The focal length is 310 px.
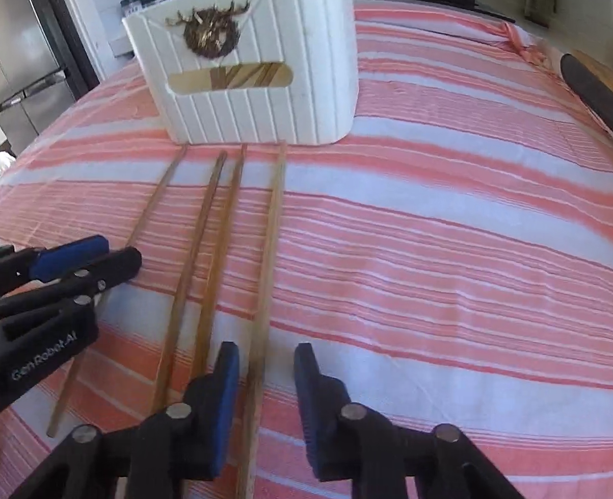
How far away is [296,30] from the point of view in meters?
0.15

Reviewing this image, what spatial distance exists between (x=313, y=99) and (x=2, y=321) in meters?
0.21

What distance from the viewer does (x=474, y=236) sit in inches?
6.29

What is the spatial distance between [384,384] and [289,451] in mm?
47

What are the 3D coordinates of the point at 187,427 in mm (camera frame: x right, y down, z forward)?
(-29, 45, 65)

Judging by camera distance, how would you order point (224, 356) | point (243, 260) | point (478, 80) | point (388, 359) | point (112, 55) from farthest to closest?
1. point (112, 55)
2. point (478, 80)
3. point (243, 260)
4. point (388, 359)
5. point (224, 356)

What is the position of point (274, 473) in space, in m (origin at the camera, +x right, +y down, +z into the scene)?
(-0.010, 0.085, 0.097)

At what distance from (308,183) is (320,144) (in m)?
0.04

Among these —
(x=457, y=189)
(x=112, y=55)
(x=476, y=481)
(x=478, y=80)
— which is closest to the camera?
(x=476, y=481)

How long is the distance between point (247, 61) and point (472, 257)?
0.18 meters

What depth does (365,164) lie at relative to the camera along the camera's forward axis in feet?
0.66

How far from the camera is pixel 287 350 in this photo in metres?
0.13

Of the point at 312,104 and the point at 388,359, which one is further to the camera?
the point at 312,104

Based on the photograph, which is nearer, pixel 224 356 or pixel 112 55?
pixel 224 356

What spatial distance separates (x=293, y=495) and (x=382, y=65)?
39.5cm

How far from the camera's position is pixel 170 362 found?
0.12 metres

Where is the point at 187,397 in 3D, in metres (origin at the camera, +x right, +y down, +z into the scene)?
(-0.034, 0.043, 0.080)

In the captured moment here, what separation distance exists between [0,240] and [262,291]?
29.4cm

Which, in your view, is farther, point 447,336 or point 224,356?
point 447,336

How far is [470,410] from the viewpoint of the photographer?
0.10 metres

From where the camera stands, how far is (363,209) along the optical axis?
6.95 inches

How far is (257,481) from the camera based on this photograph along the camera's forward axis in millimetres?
94

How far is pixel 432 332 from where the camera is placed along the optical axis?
0.13 m
